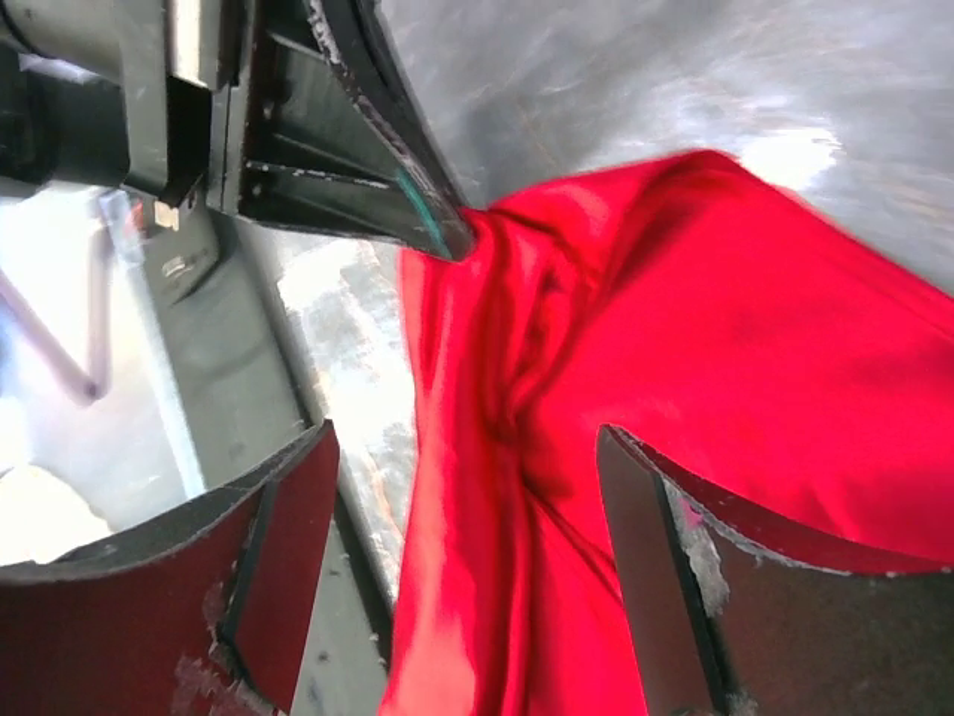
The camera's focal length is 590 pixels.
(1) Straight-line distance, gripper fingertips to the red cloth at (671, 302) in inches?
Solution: 3 in
